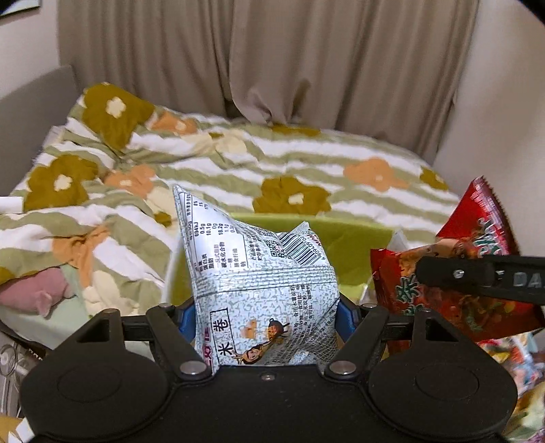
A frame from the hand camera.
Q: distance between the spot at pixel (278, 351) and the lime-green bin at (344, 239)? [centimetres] 20.6
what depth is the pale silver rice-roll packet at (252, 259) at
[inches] 4.8
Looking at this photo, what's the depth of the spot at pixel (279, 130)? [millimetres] 1090
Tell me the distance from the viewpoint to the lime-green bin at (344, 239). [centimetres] 29.1
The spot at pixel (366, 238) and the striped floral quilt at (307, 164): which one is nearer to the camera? spot at pixel (366, 238)
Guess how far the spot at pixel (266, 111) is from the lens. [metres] 1.120
